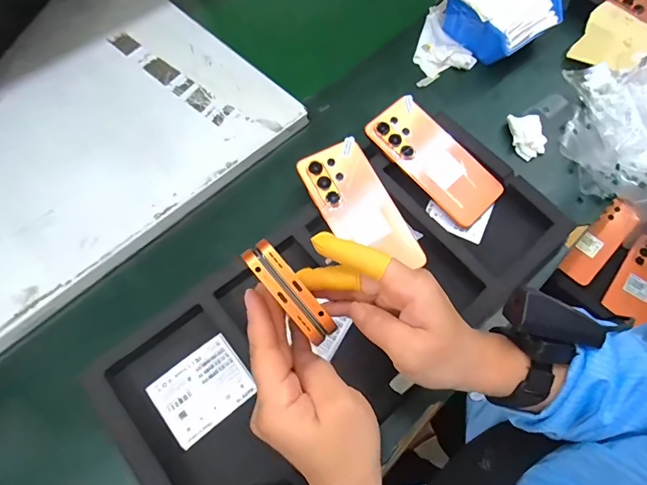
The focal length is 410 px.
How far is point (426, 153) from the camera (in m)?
0.48
